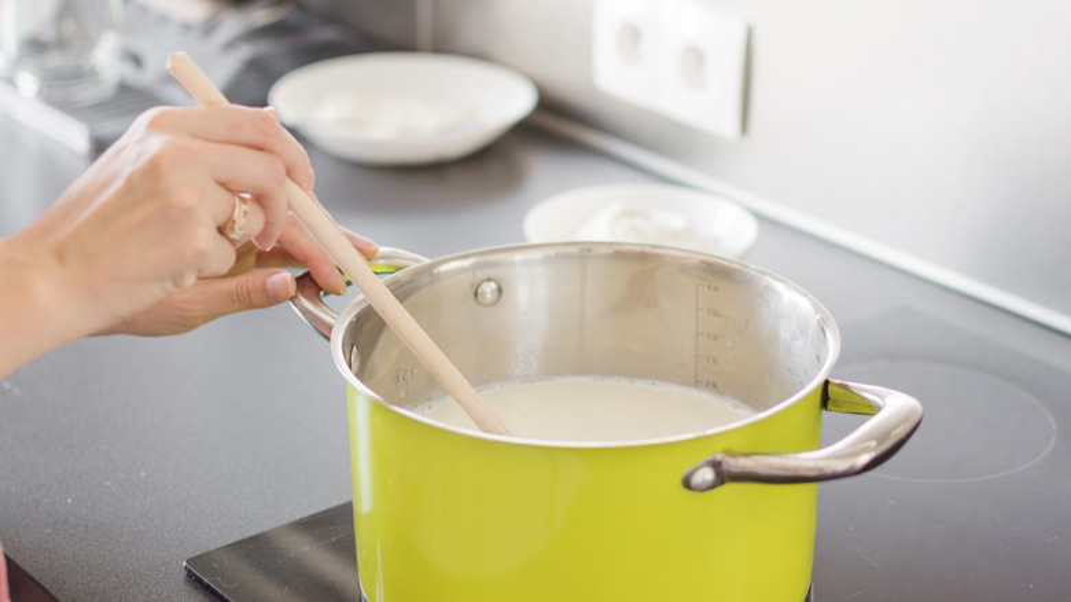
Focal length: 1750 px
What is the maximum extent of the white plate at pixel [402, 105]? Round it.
20 cm
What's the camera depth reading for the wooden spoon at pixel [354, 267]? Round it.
73 cm
